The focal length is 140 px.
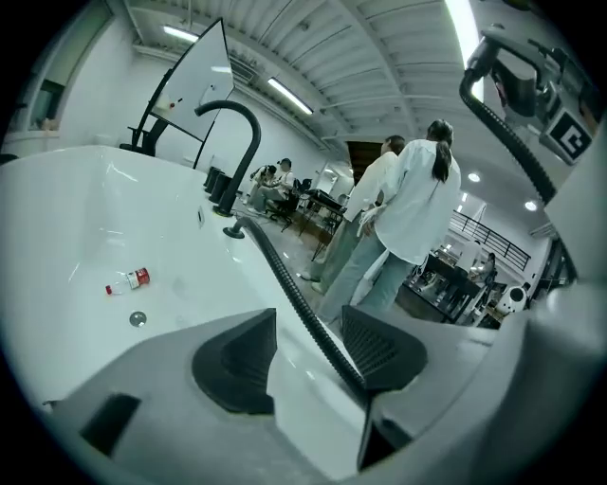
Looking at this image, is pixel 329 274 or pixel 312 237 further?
pixel 312 237

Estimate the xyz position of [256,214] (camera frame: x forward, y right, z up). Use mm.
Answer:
(2689, -993, 506)

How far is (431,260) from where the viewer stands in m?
1.508

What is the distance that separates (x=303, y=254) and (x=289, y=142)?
3.615m

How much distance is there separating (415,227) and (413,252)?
0.469ft

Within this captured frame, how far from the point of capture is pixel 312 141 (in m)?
4.113

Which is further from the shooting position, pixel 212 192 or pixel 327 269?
pixel 327 269

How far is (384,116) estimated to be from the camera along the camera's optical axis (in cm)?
203.4

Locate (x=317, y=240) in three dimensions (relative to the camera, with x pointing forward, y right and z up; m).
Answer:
(3.092, 0.213, 0.004)

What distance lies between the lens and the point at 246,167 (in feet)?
1.087

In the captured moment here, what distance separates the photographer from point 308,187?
3.034m

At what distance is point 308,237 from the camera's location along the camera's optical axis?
3.000 metres

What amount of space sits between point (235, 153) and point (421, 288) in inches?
185.78

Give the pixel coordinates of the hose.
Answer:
[289,285]

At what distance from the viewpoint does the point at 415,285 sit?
164.8 centimetres

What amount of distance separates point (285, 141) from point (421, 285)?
464.4cm

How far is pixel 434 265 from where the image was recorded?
4.757 ft

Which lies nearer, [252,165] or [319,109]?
[319,109]
